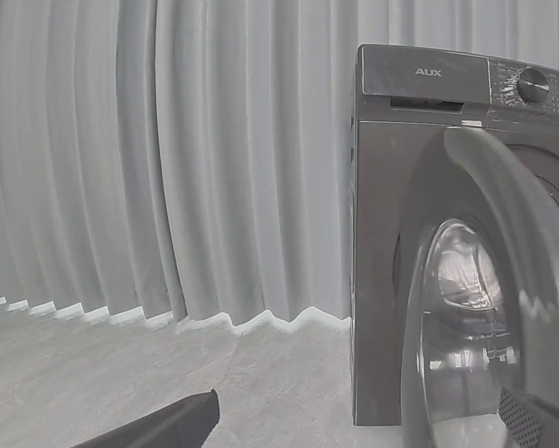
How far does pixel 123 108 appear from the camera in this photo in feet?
3.388

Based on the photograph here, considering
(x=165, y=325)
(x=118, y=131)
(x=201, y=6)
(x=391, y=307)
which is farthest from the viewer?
(x=165, y=325)

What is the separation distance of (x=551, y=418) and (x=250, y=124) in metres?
1.054

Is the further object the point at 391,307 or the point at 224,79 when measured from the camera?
the point at 224,79

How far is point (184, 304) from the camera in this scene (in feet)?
3.956

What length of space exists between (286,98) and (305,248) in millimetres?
526

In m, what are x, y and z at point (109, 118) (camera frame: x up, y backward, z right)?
(0.386, -1.058, -0.639)

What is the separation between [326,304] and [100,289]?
3.341ft

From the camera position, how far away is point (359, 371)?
0.587 meters

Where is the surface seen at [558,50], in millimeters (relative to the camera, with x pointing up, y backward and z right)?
(664, -701, 948)

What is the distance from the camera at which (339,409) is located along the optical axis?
727 mm

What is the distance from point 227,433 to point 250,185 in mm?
785

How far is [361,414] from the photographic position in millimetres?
625

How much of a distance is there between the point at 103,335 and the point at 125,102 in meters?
0.911

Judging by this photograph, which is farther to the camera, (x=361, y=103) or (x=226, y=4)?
(x=226, y=4)

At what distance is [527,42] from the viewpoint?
0.770 metres

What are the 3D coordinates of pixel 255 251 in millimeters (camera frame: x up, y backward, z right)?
(-103, -1161, -92)

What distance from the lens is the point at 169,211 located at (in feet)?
3.581

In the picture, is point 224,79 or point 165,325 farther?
point 165,325

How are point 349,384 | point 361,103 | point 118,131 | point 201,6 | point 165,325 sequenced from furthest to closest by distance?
point 165,325, point 118,131, point 201,6, point 349,384, point 361,103

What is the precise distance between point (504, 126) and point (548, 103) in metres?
0.100

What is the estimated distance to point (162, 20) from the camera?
0.915 m

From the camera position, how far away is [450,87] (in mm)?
403
